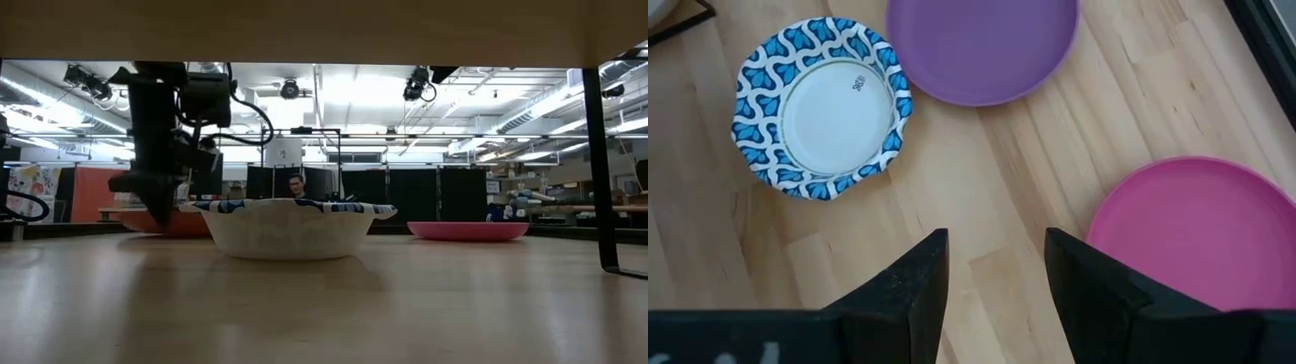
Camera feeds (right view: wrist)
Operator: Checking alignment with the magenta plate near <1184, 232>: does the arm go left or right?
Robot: Right
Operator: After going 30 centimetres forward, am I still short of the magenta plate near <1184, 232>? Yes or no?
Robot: No
